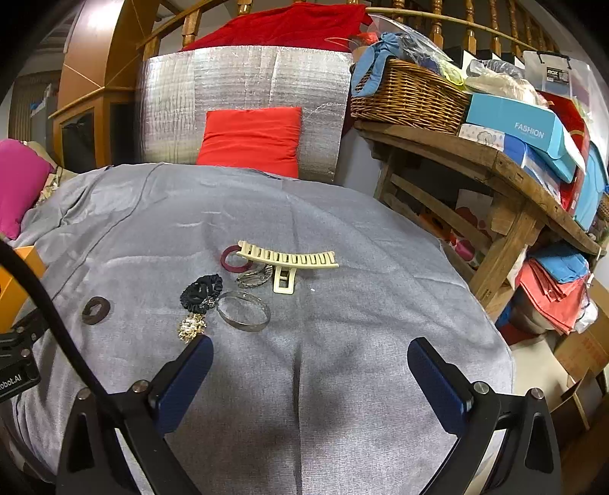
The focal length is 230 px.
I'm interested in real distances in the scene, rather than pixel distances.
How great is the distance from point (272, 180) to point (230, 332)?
568mm

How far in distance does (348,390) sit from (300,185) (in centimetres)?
61.9

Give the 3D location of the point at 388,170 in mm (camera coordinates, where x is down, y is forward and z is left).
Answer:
(-468, 1007, -380)

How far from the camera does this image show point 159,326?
22.3 cm

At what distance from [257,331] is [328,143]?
0.948 m

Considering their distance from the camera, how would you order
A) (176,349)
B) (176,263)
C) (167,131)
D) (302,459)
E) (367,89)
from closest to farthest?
(302,459) → (176,349) → (176,263) → (367,89) → (167,131)

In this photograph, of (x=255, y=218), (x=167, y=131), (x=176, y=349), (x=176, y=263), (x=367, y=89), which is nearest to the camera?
(x=176, y=349)

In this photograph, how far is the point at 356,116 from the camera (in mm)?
687

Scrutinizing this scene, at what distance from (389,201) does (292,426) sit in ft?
3.558

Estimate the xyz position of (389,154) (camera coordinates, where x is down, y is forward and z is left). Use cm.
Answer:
(-53.8, 96.8, -38.5)

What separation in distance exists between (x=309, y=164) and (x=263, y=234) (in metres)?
0.717

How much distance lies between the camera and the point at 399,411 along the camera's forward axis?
7.10 inches

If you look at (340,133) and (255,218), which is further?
(340,133)

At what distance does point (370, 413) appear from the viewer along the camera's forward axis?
0.582 feet

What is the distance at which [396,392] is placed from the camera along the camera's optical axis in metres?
0.197

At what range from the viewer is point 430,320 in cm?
28.5

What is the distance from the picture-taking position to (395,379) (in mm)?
208

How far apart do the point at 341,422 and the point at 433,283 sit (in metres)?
0.293

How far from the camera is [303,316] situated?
0.889 feet

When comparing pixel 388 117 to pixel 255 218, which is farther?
pixel 388 117

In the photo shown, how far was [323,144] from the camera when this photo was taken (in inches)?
37.09

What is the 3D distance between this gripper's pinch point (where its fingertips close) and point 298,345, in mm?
115

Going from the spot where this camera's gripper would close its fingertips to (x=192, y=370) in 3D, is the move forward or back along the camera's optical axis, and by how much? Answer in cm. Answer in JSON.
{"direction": "back", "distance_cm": 4.9}

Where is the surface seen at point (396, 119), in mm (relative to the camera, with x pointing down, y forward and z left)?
(-439, 555, -260)

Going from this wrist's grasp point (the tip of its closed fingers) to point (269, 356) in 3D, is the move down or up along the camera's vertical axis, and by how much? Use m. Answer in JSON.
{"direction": "down", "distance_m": 0.051}

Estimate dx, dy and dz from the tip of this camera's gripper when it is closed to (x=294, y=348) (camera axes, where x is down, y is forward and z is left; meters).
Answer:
(0.046, 0.101, 0.016)

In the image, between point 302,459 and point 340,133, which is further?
point 340,133
